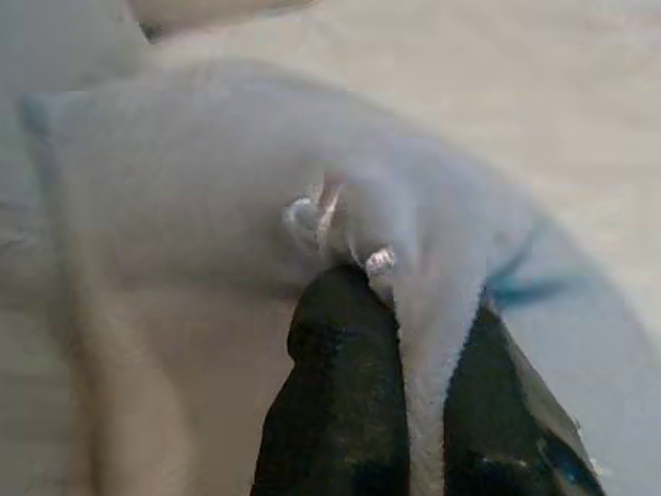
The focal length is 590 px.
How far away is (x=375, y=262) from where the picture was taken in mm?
77

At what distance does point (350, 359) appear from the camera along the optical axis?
0.217 feet

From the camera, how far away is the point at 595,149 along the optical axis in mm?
518

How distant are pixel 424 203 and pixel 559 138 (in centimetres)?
51.1

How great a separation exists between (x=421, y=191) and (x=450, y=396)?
0.104 feet

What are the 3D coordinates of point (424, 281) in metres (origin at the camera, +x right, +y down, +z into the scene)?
(0.012, 0.004, 0.074)

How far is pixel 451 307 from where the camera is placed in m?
0.071

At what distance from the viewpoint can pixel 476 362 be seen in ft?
0.216

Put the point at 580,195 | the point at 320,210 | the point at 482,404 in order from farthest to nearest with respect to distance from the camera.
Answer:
1. the point at 580,195
2. the point at 320,210
3. the point at 482,404

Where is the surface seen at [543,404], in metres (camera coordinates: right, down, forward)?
(0.023, 0.017, 0.064)

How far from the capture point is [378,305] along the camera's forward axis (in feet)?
0.240

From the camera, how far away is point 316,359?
68 mm

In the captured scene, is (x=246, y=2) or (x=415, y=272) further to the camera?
(x=246, y=2)

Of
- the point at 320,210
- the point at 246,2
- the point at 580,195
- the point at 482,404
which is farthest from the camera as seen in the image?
the point at 246,2

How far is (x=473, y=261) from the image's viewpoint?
3.04 inches

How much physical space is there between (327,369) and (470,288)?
0.021m

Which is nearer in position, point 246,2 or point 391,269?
point 391,269

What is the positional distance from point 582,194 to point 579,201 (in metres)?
0.011

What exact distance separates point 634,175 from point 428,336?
477 mm

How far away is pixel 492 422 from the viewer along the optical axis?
0.060 meters

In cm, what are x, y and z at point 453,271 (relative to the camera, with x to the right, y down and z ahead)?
(1.6, 0.3, 7.5)
